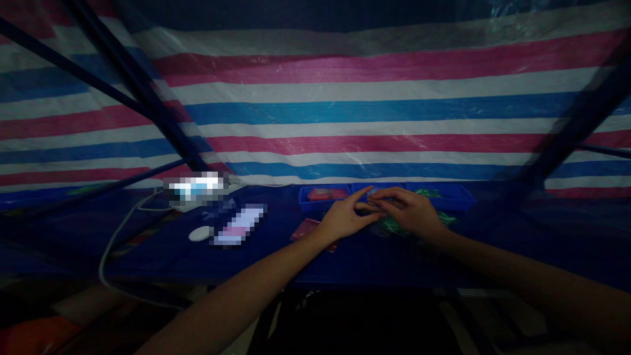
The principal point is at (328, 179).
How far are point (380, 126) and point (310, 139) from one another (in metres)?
0.23

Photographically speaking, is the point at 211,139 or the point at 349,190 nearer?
the point at 349,190

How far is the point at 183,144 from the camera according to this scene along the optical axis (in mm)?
543

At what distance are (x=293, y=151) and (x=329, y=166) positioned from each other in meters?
0.14

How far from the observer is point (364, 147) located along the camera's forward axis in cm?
55.6

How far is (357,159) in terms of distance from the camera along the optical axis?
1.877ft

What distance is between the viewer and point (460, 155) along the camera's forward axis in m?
0.54

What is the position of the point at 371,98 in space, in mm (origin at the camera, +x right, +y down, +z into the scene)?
(125, -312, 468)

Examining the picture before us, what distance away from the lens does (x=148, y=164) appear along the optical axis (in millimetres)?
616

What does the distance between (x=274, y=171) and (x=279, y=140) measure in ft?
0.60

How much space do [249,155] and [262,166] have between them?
0.07m

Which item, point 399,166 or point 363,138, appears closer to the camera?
point 363,138

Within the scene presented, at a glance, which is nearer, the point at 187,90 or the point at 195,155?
the point at 187,90

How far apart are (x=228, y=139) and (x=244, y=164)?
0.13m

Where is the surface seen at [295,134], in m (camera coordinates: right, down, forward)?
(-0.109, -0.194, 0.519)

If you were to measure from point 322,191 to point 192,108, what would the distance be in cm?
51.5

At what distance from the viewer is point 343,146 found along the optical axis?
0.55 meters

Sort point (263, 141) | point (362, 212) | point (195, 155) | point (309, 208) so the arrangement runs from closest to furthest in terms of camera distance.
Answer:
point (362, 212) → point (309, 208) → point (263, 141) → point (195, 155)

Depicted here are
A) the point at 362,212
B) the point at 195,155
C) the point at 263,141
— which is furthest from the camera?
the point at 195,155

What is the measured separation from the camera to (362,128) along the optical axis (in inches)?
20.72

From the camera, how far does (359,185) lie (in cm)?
50.3

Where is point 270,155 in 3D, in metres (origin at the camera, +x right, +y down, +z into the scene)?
(-0.207, -0.116, 0.572)

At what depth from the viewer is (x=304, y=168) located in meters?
0.59
